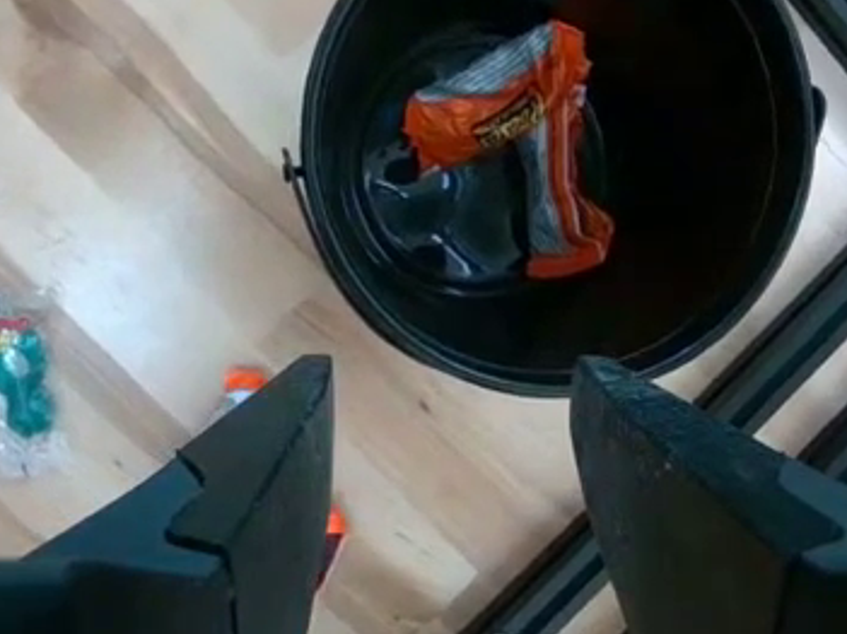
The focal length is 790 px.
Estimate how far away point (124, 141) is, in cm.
31.2
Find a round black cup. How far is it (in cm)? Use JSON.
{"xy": [693, 128], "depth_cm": 27.7}
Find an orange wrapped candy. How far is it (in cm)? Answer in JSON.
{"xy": [558, 104], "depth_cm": 30.2}
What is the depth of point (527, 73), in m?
0.300
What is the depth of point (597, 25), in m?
0.292
